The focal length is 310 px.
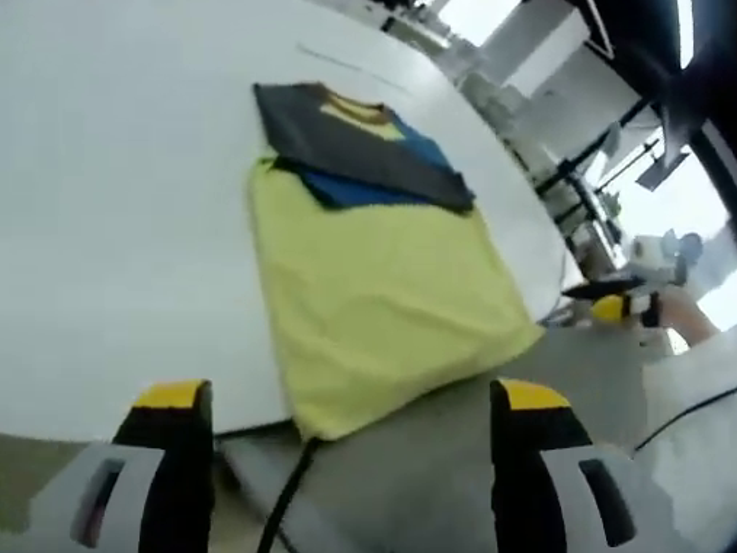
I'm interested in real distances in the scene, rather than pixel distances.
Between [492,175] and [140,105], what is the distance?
663 millimetres

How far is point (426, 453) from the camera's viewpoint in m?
0.222

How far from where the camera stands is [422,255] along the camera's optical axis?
32.5 centimetres

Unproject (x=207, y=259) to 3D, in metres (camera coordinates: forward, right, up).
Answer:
(0.189, -0.109, 0.010)

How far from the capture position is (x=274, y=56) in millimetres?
386

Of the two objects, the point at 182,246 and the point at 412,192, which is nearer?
the point at 182,246

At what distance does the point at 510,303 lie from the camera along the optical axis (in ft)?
1.291

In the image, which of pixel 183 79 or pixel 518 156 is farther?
pixel 518 156

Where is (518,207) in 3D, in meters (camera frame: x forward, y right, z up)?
(0.629, 0.341, 0.150)

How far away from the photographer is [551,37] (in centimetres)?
266.5

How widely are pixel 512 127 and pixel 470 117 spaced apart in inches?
117.70

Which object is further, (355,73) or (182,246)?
(355,73)

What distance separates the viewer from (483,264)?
39.8 cm

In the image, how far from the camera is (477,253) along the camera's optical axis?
0.400 metres

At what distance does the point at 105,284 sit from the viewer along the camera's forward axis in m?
0.138

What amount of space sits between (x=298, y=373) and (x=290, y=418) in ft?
0.101

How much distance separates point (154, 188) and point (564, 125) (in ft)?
17.085
